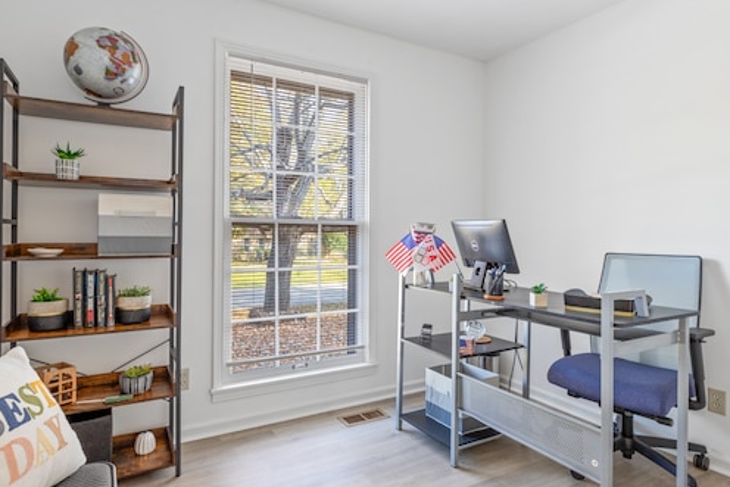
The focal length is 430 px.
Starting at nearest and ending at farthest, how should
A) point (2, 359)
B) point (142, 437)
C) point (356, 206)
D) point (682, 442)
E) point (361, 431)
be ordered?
point (2, 359) → point (682, 442) → point (142, 437) → point (361, 431) → point (356, 206)

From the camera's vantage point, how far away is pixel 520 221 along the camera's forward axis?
3.41 metres

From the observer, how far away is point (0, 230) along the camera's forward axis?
179 centimetres

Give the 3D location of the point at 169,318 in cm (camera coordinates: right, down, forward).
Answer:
(-102, 39, 223)

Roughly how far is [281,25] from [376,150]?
103cm

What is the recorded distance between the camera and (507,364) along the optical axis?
11.6 feet

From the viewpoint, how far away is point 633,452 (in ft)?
7.51

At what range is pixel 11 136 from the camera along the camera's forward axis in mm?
2071

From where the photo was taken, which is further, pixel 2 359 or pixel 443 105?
pixel 443 105

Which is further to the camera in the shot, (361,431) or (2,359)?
(361,431)

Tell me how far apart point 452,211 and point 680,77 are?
1.64 m

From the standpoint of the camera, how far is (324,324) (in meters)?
3.04

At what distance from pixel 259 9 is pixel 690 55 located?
2504mm

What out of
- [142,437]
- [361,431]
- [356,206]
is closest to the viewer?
[142,437]

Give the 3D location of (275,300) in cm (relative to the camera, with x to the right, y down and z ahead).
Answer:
(-59, 38, 285)

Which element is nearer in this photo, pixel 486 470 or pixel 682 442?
pixel 682 442

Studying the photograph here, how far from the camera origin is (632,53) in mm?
2691

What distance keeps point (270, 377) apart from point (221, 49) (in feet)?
6.80

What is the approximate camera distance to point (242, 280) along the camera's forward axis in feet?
8.99

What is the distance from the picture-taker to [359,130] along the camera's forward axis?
314cm

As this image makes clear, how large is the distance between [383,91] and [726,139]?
2.02m

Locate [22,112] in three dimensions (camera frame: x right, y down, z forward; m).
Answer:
(-1.68, -0.64, 2.07)

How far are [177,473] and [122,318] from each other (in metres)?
0.81
